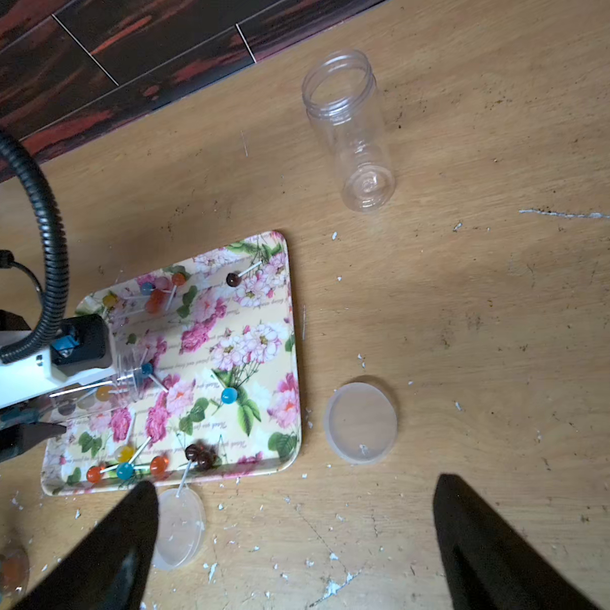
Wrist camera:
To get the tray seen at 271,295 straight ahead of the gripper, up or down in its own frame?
Down
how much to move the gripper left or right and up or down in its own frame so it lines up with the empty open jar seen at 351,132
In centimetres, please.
Right by 4.3 cm; up by 8.0 cm
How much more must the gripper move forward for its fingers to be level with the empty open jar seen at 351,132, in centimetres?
21.8 cm
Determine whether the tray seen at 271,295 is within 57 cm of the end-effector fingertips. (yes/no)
Yes
